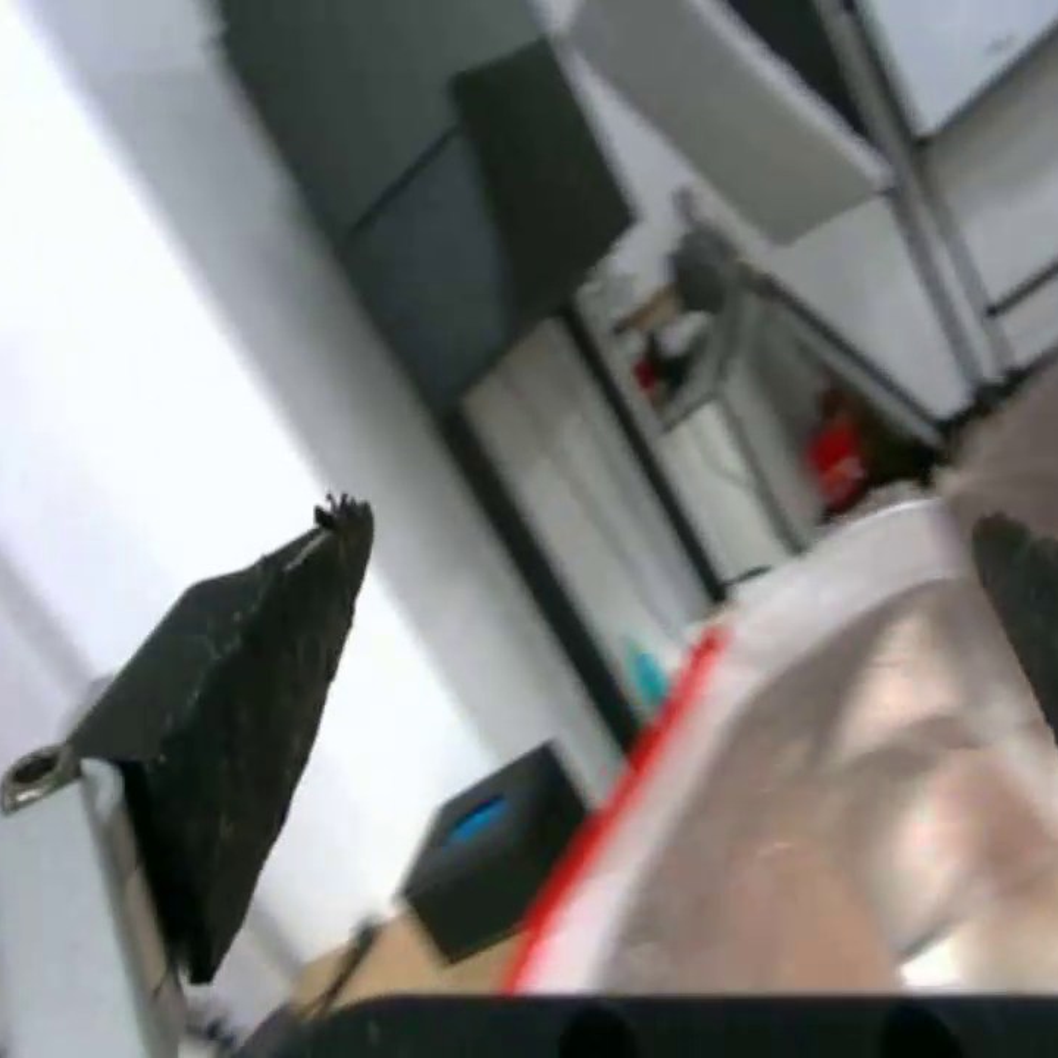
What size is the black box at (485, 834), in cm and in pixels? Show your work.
Real span ≈ 15.8 cm
Endpoints: (460, 793), (528, 905)
Span in pixels = √((528 − 460)² + (905 − 793)²) = 131 px
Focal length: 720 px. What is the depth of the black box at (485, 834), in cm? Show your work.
Depth = focal length × real span ÷ span in pixels = 720 × 15.8 ÷ 131 = 86.8 cm
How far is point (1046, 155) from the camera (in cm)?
242.0
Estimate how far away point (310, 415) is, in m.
0.858
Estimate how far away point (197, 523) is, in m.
0.896
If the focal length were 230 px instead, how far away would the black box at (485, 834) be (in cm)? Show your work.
Depth = focal length × real span ÷ span in pixels = 230 × 15.8 ÷ 131 = 27.7 cm
